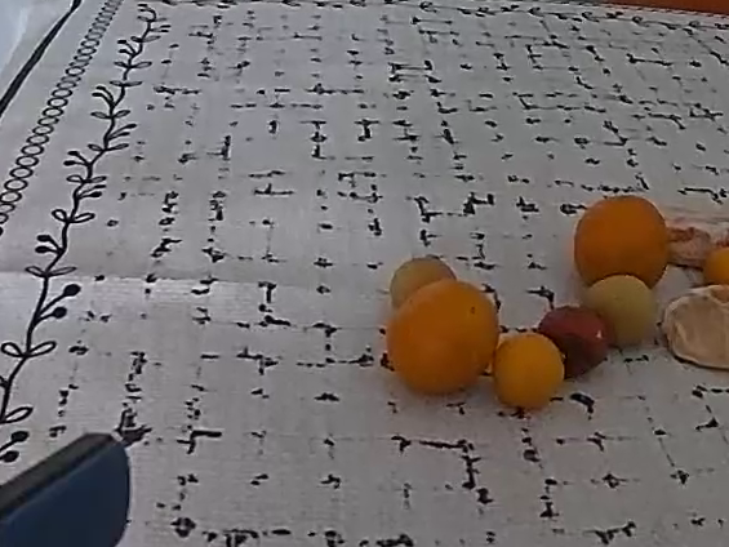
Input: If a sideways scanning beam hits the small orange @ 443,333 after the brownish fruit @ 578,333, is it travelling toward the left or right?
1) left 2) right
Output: 1) left
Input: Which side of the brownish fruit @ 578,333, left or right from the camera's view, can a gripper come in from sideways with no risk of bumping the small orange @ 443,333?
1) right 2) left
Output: 1) right
